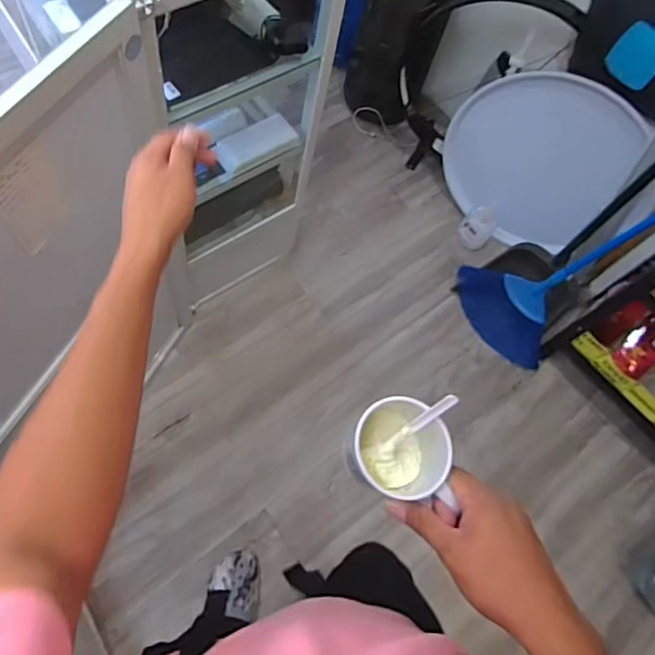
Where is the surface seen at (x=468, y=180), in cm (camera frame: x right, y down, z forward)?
(45.2, -50.1, 173.0)

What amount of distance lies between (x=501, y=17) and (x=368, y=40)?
391mm

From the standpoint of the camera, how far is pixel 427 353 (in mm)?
1671

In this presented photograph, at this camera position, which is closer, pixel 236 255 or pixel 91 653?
pixel 91 653

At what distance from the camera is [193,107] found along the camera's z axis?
0.879 metres

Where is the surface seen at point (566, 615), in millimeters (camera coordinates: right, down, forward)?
(160, 190, 434)

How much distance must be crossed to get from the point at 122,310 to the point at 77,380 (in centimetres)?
6.2

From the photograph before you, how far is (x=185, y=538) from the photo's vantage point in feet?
4.521

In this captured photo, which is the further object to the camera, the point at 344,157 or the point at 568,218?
the point at 344,157

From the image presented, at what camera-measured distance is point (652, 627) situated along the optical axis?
147.5 cm

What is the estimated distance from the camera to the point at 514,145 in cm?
158.4

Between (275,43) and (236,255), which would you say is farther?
(236,255)

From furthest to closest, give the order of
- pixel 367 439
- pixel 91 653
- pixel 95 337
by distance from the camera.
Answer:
pixel 91 653, pixel 367 439, pixel 95 337

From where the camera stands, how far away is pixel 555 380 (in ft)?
5.521

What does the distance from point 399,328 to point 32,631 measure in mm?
1454

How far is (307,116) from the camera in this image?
1090 mm

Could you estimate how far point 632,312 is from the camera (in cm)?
142.2

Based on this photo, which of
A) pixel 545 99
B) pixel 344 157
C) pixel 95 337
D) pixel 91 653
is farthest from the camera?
pixel 344 157

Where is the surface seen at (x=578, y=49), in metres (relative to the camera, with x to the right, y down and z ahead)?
(0.658, -0.749, 1.367)

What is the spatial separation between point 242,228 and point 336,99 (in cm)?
87.9

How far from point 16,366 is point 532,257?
1.516 metres

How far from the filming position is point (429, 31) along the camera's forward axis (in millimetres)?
1501

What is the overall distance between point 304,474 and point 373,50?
1.296 meters
